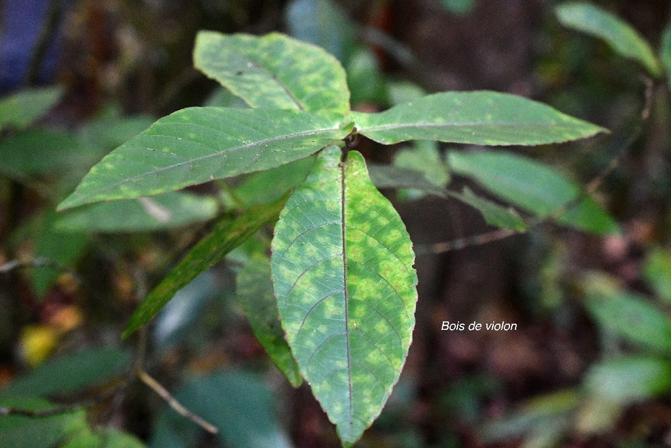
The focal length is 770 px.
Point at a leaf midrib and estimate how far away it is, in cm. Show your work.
Location: (345, 295)
Endpoints: (341, 161), (349, 433)
Span in pixels = sqrt((349 - 341)**2 + (433 - 161)**2) = 272 px
Physical span ~ 9.3 cm
Distance from the camera = focal length * physical span / span in pixels = 770 * 9.3 / 272 = 26.3 cm
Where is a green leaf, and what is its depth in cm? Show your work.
Location: (204, 150)
Endpoints: (59, 206), (336, 121)
Span in pixels = sqrt((336 - 59)**2 + (206 - 121)**2) = 290 px
Physical span ~ 9.7 cm
Distance from the camera = focal length * physical span / span in pixels = 770 * 9.7 / 290 = 25.8 cm
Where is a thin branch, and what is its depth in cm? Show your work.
Location: (557, 210)
Endpoints: (419, 252), (650, 110)
Span in pixels = sqrt((650 - 419)**2 + (252 - 110)**2) = 271 px
Physical span ~ 15.1 cm
Distance from the camera = focal length * physical span / span in pixels = 770 * 15.1 / 271 = 42.9 cm
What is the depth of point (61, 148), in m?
0.525
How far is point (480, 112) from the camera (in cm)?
30.0
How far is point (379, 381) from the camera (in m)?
0.242
